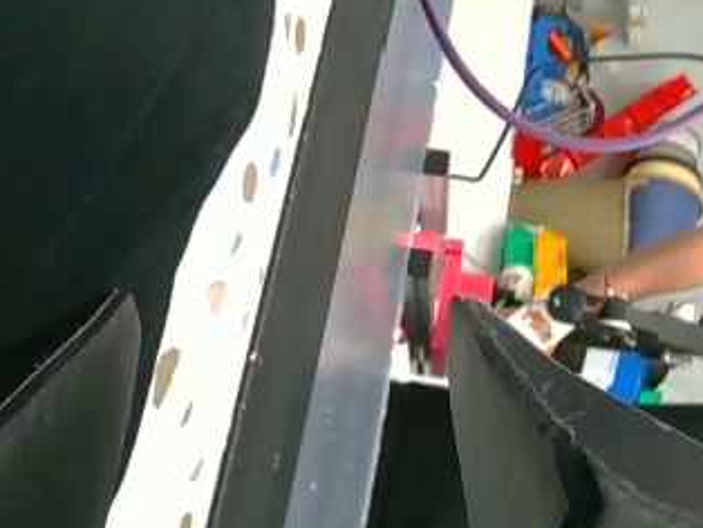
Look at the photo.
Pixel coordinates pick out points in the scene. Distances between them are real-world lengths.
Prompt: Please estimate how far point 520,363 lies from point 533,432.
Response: 0.020 metres

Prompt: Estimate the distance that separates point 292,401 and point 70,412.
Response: 0.271 metres

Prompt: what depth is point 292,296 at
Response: 0.356 metres

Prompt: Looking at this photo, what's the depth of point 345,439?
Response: 0.548 metres

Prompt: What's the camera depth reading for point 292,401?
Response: 0.384 metres

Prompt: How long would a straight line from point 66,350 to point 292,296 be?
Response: 0.241 metres

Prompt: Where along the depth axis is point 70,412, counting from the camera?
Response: 0.116 metres

